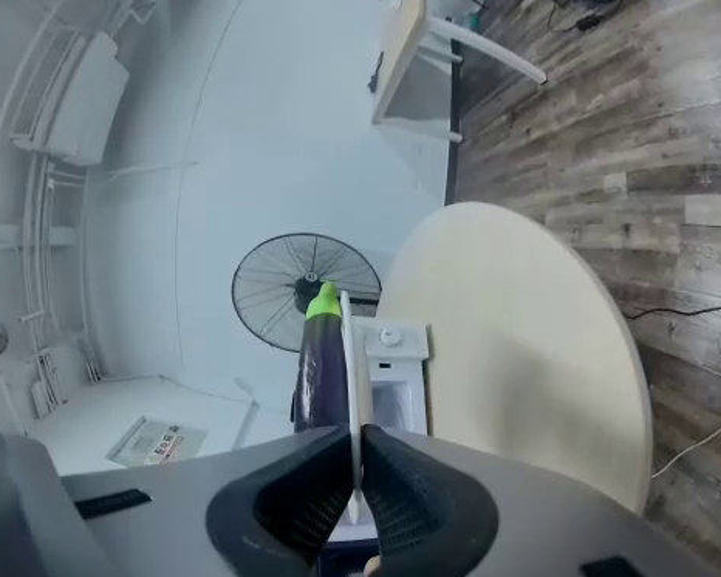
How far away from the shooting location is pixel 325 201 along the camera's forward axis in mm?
1659

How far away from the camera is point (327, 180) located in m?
1.644

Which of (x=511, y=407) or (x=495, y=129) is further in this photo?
(x=495, y=129)

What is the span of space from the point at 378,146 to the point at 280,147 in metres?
0.728

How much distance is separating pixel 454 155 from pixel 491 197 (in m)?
0.652

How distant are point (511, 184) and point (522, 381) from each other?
137.7 centimetres

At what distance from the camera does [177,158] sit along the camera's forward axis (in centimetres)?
144.0

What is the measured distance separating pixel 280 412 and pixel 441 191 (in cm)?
215.5

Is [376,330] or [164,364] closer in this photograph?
[376,330]

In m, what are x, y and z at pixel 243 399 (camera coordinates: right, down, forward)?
(-0.923, 0.862, 1.594)

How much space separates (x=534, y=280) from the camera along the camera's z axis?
0.817ft

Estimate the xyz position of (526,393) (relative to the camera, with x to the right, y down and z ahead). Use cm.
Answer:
(20.3, 12.4, 23.1)

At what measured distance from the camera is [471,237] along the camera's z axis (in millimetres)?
397

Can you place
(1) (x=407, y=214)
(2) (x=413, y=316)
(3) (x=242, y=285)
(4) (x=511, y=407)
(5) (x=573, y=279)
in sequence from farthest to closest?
(1) (x=407, y=214), (3) (x=242, y=285), (2) (x=413, y=316), (4) (x=511, y=407), (5) (x=573, y=279)

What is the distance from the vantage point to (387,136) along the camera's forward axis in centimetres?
168.0

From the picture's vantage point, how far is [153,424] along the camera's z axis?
1115 millimetres

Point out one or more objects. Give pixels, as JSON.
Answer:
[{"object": "plate", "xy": [350, 376]}, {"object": "eggplant", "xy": [313, 356]}]

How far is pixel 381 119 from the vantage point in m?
1.640
